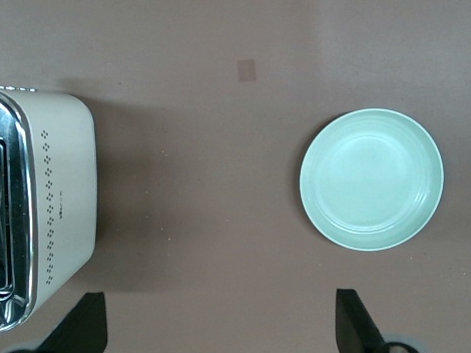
the plate located at column 372, row 165 vs the toaster located at column 11, row 175 closer to fingers:
toaster
